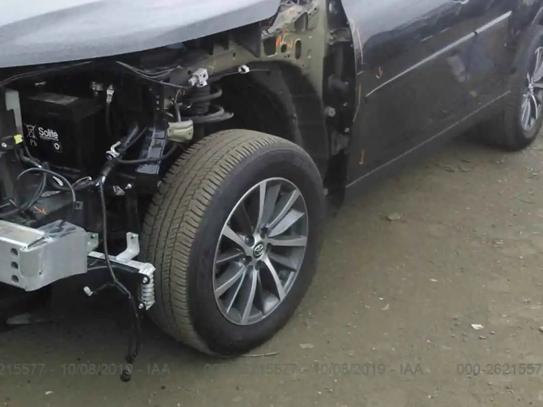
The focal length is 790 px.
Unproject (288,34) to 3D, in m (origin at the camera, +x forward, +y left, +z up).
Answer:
(3.09, -0.07, 0.66)

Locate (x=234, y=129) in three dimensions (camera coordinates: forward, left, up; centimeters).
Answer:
(305, 15, 29)

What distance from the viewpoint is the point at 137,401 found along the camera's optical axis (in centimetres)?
284

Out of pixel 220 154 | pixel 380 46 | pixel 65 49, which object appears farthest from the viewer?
pixel 380 46

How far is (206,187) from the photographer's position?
107 inches

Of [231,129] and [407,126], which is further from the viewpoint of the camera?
[407,126]

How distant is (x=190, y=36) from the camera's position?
8.41 ft

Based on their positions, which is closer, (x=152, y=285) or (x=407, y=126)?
(x=152, y=285)

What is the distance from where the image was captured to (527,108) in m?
5.40

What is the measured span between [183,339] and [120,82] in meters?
0.96

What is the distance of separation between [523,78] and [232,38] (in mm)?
2729

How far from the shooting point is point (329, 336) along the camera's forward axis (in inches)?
130

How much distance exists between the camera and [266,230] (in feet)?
10.0

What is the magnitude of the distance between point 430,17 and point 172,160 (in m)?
1.60

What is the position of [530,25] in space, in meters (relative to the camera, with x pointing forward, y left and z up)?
(4.94, -1.57, 1.09)

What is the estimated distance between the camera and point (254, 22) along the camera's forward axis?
2.88 metres

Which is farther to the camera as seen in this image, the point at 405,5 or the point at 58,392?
the point at 405,5

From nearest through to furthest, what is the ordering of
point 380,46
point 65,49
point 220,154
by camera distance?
point 65,49 < point 220,154 < point 380,46

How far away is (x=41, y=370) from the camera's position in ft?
9.73

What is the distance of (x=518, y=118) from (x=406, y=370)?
104 inches

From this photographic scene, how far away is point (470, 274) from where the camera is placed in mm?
3907

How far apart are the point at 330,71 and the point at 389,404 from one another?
135 centimetres

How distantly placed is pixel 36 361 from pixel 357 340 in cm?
130
